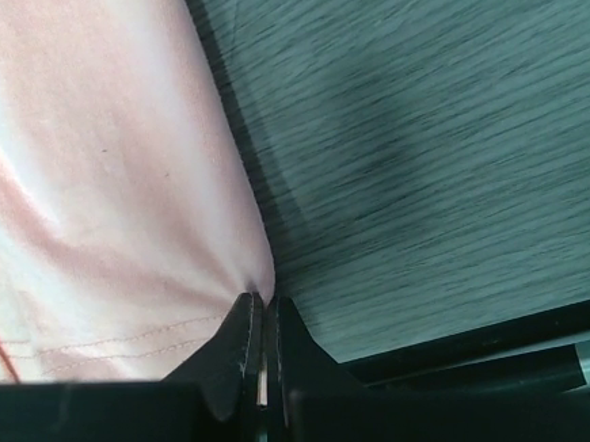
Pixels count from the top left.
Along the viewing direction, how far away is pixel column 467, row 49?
It's roughly 118 millimetres from the lens.
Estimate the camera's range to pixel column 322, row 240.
I'd say 145 millimetres.
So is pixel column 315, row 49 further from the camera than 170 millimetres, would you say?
nope
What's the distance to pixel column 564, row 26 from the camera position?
The depth is 111 millimetres.
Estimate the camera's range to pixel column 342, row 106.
Maybe 129 millimetres.
